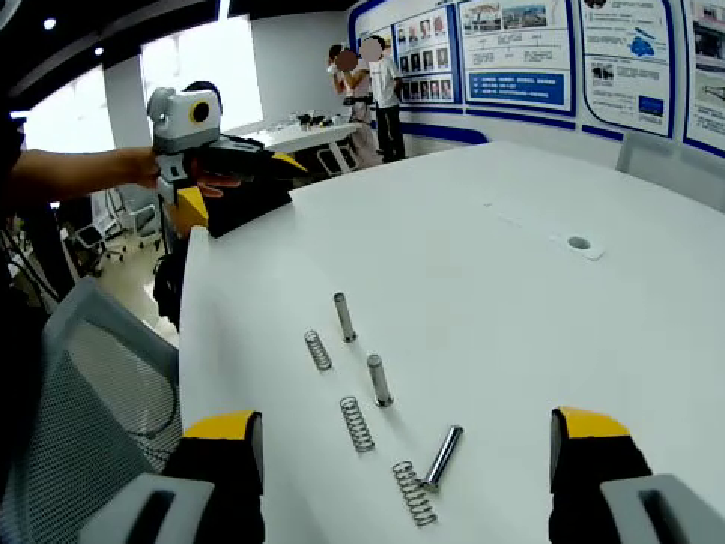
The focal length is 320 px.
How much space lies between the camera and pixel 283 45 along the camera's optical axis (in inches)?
148.19

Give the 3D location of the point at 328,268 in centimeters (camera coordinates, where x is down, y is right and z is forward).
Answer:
(-0.6, -5.2, 48.8)

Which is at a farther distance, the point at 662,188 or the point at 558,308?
the point at 662,188

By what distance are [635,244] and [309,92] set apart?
16.011 feet

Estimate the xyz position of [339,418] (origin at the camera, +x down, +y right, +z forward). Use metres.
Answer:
(0.130, -0.024, 0.262)

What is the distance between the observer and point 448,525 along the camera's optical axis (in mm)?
162

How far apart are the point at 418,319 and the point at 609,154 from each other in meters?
2.17

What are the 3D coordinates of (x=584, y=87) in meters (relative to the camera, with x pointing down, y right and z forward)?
(-1.278, 1.465, 1.501)

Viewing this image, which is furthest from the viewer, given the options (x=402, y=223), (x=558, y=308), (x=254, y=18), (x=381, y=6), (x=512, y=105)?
(x=254, y=18)

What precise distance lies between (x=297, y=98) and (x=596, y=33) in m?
4.08

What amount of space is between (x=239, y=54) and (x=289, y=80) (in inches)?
35.64

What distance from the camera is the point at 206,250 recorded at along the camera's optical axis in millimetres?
645

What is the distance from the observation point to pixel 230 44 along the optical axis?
3.45 metres

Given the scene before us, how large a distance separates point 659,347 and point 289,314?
452 mm

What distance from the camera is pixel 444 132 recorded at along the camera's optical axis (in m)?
3.12

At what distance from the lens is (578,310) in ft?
1.01

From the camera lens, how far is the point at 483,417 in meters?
0.23

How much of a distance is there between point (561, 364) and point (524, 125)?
256.0cm

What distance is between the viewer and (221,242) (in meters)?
0.66

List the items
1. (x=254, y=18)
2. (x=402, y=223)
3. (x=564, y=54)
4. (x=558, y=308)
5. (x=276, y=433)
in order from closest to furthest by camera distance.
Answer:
(x=276, y=433) < (x=558, y=308) < (x=402, y=223) < (x=564, y=54) < (x=254, y=18)

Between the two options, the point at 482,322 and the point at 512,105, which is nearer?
the point at 482,322

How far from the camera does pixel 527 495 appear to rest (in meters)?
0.17

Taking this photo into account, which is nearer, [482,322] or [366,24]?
[482,322]
